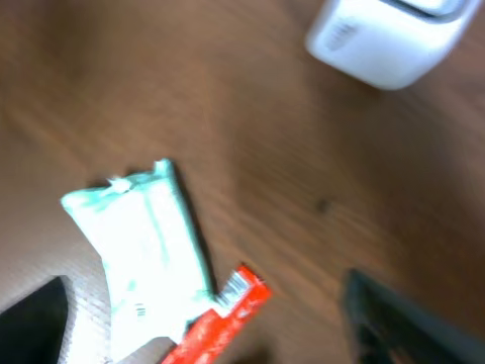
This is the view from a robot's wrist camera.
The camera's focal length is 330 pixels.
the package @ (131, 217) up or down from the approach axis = down
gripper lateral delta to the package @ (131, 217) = 5.0 cm left
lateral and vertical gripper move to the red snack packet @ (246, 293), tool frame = 3.7 cm right; 11.8 cm down
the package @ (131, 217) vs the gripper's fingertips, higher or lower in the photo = higher
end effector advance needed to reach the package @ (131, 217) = 13.4 cm
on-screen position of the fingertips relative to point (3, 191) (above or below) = below
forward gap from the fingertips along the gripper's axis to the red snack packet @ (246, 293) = 12.7 cm
